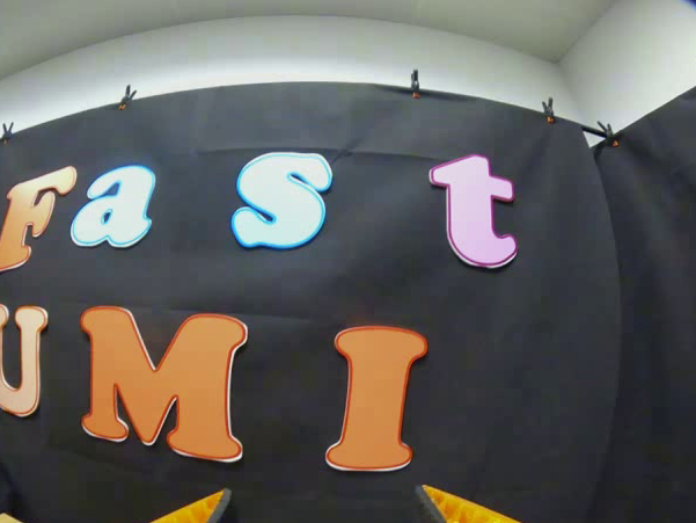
Prompt: For this image, is the spot at (137, 494) less than 100 centimetres away from the camera?
Response: Yes

Prompt: Estimate how far from the lens the spot at (585, 379) is. [centimeters] Number only.
Response: 65

Prompt: How far back from the lens is the spot at (354, 396), in centimeters? Number only.
Response: 64

Prompt: please estimate depth for the spot at (436, 318)
[centimeters] Number only.
Response: 69

Prompt: Say the depth of the spot at (588, 400). [centimeters] Number only.
Response: 63

